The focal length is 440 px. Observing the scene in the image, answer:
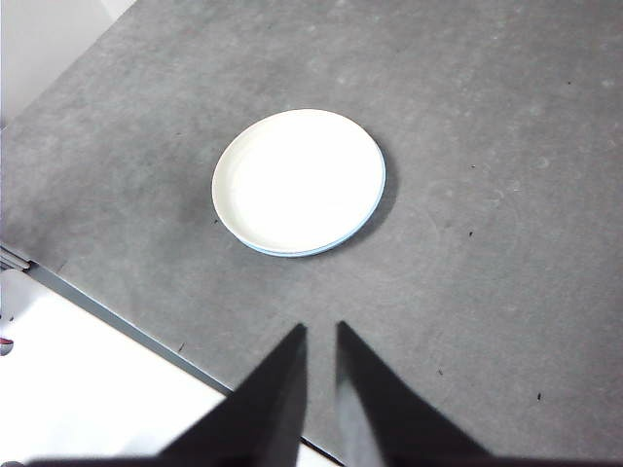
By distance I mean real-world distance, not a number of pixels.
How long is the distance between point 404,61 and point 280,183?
0.826ft

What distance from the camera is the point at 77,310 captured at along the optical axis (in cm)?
52.3

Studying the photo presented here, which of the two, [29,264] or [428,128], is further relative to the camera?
[29,264]

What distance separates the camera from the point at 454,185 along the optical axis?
493 mm

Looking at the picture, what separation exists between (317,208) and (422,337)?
0.603ft

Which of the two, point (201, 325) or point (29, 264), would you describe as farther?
point (29, 264)

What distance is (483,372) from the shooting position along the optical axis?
39.2cm

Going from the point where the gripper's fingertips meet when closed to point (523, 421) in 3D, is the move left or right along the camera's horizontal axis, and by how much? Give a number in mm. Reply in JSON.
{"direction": "right", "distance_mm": 168}

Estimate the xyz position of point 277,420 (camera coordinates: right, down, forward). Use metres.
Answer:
(-0.007, 0.034, 0.079)

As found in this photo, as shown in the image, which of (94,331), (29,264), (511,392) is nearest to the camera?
(511,392)

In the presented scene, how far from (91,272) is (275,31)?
0.460 metres

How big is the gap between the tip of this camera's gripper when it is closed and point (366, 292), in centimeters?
33.4

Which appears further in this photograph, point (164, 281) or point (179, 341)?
point (164, 281)

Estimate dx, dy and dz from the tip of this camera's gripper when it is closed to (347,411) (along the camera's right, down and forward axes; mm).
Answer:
(5, 12, -22)

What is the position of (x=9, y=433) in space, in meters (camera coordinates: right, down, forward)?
(-0.329, 0.214, 0.463)

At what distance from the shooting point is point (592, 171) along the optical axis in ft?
1.519

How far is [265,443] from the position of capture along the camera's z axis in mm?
71

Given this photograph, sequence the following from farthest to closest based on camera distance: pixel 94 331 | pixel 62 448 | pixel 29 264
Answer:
pixel 29 264, pixel 94 331, pixel 62 448

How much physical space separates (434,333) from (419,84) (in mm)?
336

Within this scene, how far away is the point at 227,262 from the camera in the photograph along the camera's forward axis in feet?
1.682

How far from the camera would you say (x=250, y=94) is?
2.123 feet

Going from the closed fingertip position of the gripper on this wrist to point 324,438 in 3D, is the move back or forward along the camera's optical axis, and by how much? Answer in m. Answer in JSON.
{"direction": "forward", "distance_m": 0.271}

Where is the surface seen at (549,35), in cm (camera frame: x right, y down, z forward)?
(29.8, -25.5, 57.1)

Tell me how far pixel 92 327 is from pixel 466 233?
16.95 inches

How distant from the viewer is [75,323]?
1.688ft

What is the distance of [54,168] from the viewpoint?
2.172 feet

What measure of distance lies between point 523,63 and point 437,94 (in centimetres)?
11.2
